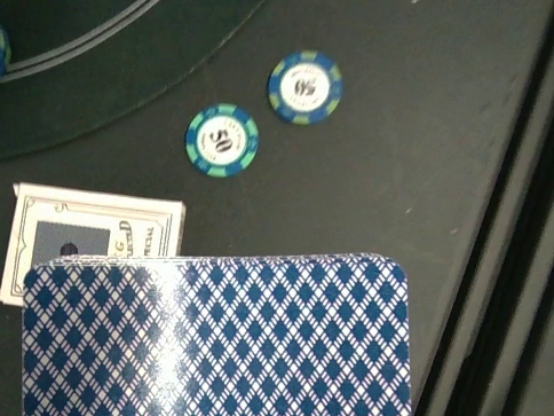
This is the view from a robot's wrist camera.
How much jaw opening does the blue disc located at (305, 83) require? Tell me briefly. The real width of the blue disc located at (305, 83) is roughly 41 mm.
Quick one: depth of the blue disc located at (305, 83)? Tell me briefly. The blue disc located at (305, 83) sits 248 mm from the camera.
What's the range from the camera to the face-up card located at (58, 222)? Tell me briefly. From the viewpoint of this photo, the face-up card located at (58, 222) is 236 mm away.
